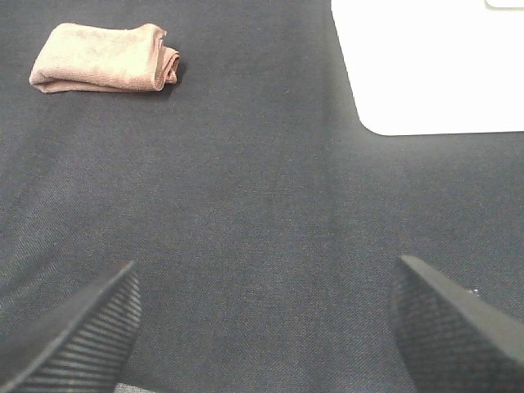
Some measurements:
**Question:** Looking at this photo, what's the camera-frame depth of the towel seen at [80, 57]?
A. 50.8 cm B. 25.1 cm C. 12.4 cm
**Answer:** A

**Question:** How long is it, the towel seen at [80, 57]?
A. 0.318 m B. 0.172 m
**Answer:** B

